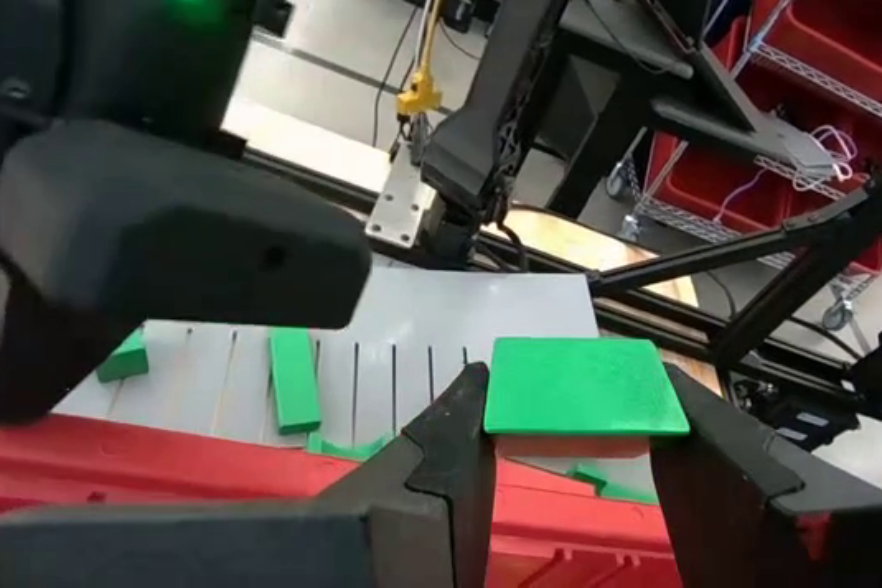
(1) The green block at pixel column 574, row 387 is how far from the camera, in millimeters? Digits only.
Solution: 89
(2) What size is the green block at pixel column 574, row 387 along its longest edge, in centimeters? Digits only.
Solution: 3.1
